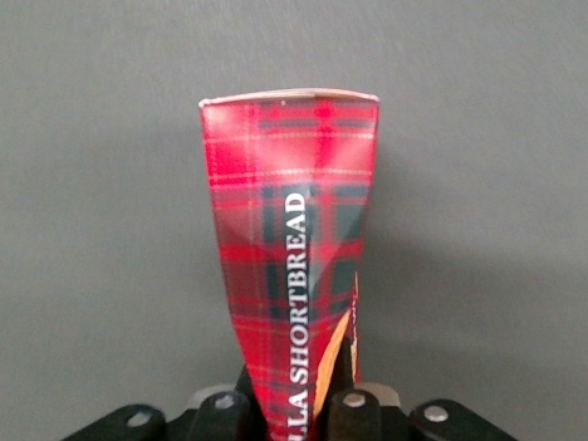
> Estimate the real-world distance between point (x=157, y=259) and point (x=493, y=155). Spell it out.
sixteen centimetres
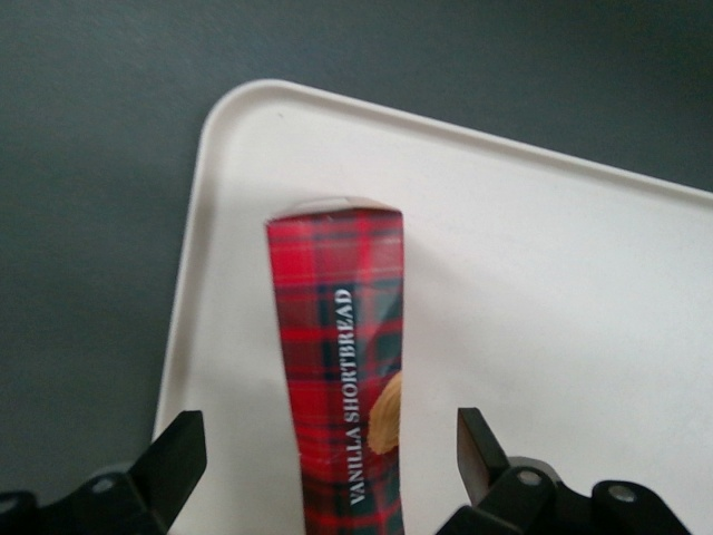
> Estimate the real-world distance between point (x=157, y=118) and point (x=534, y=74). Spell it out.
nineteen centimetres
